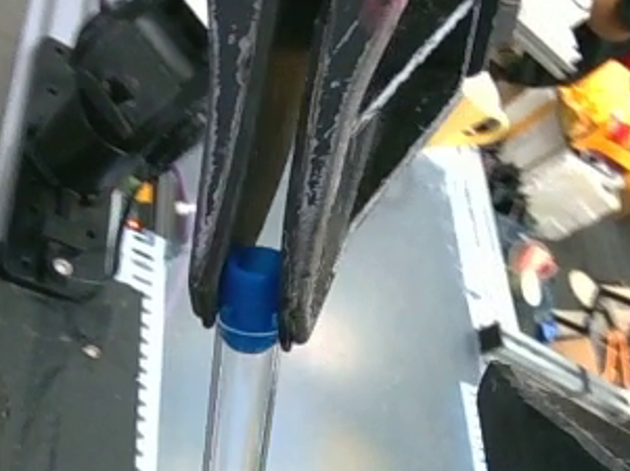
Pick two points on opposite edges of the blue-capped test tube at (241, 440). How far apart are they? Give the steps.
True size ≈ 1.2 cm
Opposite edges: (205, 437), (268, 443)
Size in pixels = √((268 - 205)² + (443 - 437)²) = 63 px
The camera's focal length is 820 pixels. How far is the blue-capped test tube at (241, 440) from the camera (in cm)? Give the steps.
Distance = focal length × true size / size in pixels = 820 × 1.2 / 63 = 15.6 cm
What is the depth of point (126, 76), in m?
0.43
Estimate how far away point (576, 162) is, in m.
2.98
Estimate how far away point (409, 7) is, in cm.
15.8
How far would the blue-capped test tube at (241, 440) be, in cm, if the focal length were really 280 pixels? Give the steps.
Distance = focal length × true size / size in pixels = 280 × 1.2 / 63 = 5.3 cm
